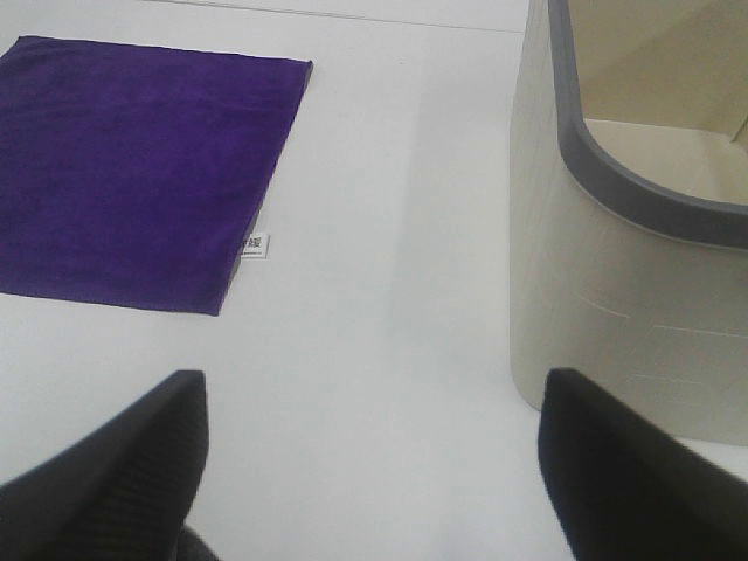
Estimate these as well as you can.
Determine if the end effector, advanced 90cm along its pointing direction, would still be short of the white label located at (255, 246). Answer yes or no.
no
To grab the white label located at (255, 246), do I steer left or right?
My answer: left.
